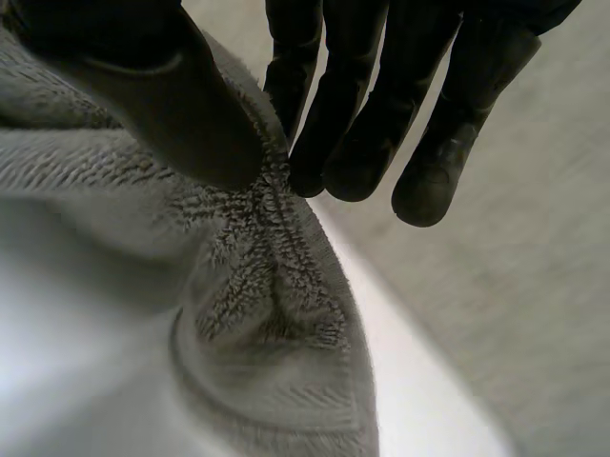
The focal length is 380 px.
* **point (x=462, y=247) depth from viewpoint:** 648 millimeters
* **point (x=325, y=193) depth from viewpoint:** 753 millimeters
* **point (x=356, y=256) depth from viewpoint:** 716 millimeters
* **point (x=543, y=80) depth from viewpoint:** 565 millimeters
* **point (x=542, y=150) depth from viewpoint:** 576 millimeters
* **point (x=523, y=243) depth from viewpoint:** 604 millimeters
